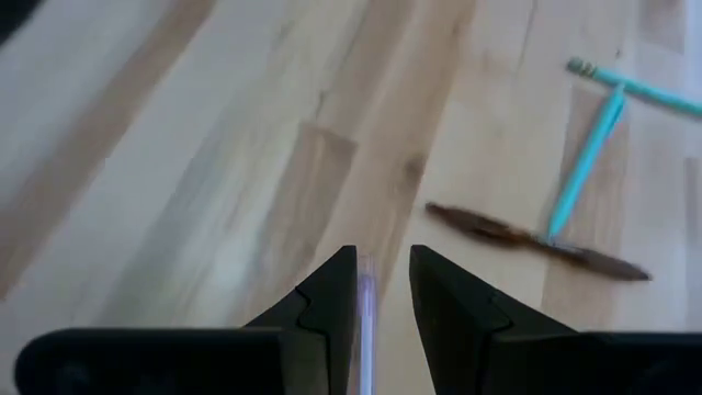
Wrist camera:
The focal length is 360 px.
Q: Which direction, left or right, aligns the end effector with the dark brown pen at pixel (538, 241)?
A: right
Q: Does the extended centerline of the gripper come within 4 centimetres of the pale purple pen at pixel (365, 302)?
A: no
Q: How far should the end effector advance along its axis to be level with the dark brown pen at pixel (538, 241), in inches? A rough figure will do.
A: 4
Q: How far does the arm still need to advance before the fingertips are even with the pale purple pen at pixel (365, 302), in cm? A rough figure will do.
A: 6
